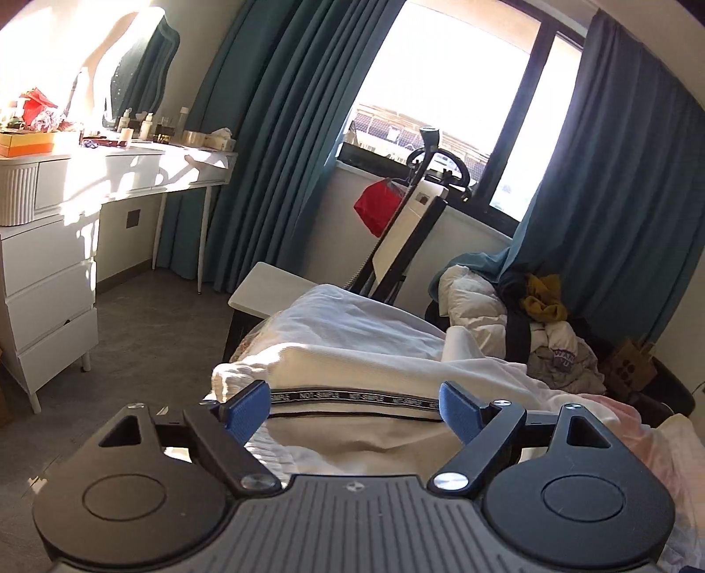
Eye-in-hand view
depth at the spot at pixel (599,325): 5.1 feet
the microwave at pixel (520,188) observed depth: Not in view
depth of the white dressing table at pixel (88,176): 2.0 feet
